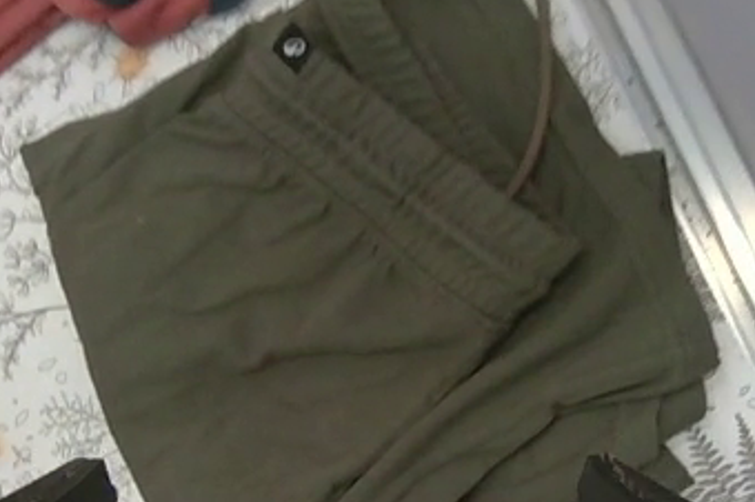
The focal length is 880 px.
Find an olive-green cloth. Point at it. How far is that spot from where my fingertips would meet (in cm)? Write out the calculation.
Where the fingertips would meet: at (343, 477), depth ≈ 14.9 cm
Olive-green cloth: at (363, 356), depth ≈ 39.4 cm
Ahead = object depth − fingertip depth = 39.4 − 14.9 = 24.5 cm
Right of the fingertips ≈ 0.6 cm
Down from the fingertips ≈ -2.3 cm
Distance = √(ahead² + right² + down²) = √(24.5² + 0.6² + (-2.3)²) = 24.6 cm
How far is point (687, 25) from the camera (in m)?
0.409
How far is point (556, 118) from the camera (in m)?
0.389
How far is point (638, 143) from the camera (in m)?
0.390
